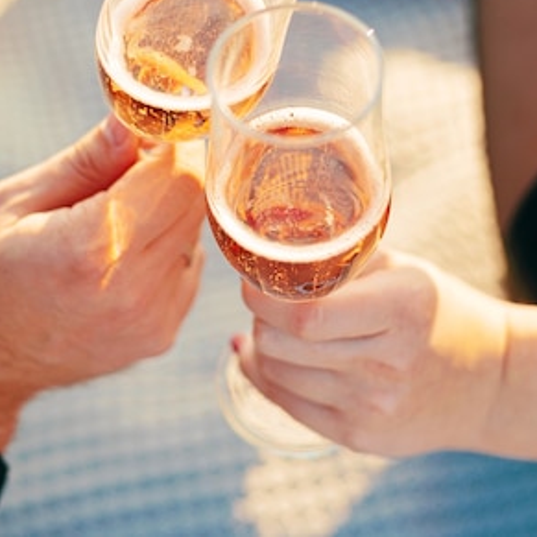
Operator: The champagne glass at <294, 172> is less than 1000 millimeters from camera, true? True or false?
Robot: true
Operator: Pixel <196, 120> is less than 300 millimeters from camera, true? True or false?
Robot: false
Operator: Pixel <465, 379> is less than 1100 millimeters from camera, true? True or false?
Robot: true
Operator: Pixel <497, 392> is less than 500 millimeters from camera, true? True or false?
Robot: false
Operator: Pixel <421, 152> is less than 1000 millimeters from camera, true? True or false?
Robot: true
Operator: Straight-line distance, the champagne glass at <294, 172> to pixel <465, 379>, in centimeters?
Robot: ~11.0 centimeters
